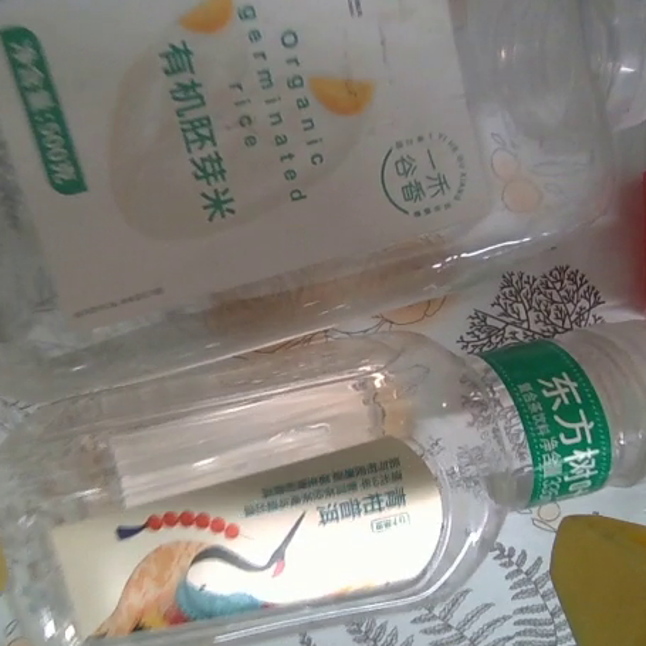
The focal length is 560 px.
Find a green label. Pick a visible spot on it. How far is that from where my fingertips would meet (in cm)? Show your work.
Where the fingertips would meet: at (276, 544), depth: about 9.4 cm
Green label: at (553, 393), depth: about 12.3 cm
Ahead = object depth - fingertip depth = 12.3 - 9.4 = 2.9 cm
Right of the fingertips: about 6.3 cm
Down from the fingertips: about -2.3 cm
Total distance = sqrt(ahead^2 + right^2 + down^2) = sqrt(2.9^2 + 6.3^2 + (-2.3)^2) = 7.3 cm
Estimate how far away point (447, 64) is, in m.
0.10
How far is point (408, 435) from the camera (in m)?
0.11
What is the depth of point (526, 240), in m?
0.16
